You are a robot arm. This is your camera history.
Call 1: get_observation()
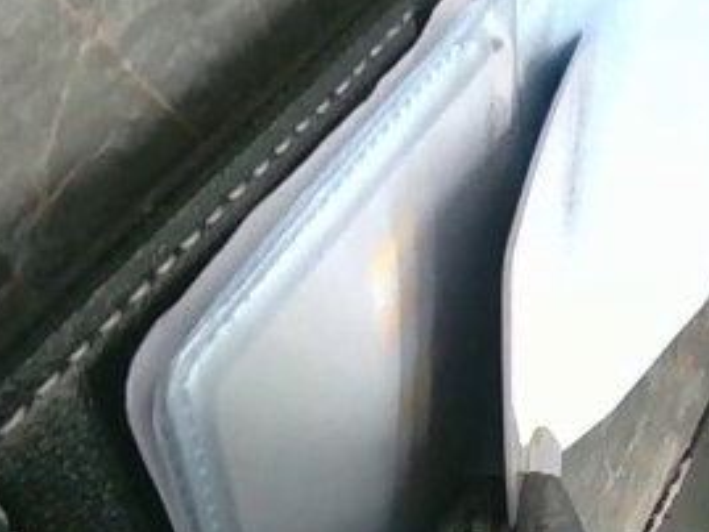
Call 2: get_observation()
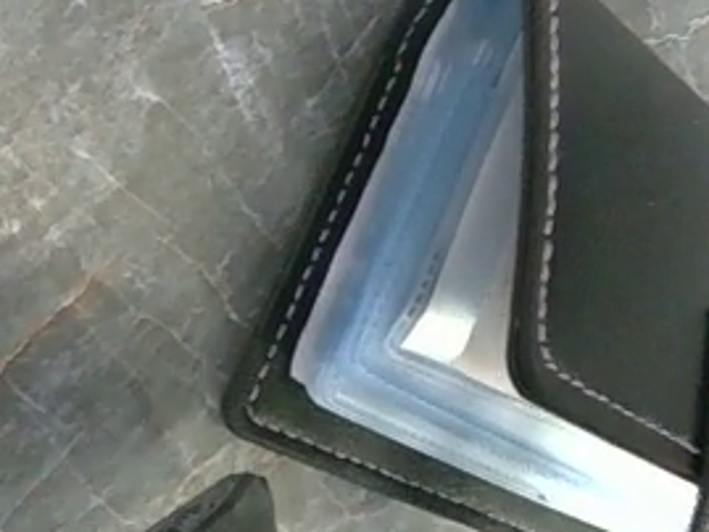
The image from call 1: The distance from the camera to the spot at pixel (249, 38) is 94 millimetres.
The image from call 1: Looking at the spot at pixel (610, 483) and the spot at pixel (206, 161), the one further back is the spot at pixel (610, 483).
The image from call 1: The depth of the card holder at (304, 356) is 102 millimetres.
